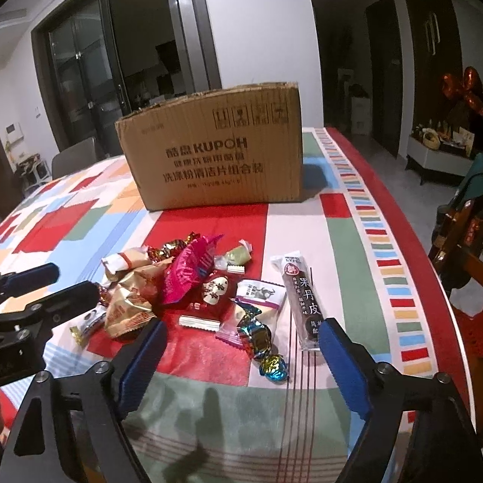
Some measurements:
<question>Shooting from very close at one fixed distance, which of the box at (x=223, y=146) or the pink packet at (x=192, y=265) would need fewer photos stitched together to cover all of it?</question>
<answer>the pink packet</answer>
<question>Scanned at equal distance, which of the pink packet at (x=192, y=265) or the box at (x=223, y=146) would fill fewer pixels of a time-of-flight sensor's image?</question>
<answer>the pink packet</answer>
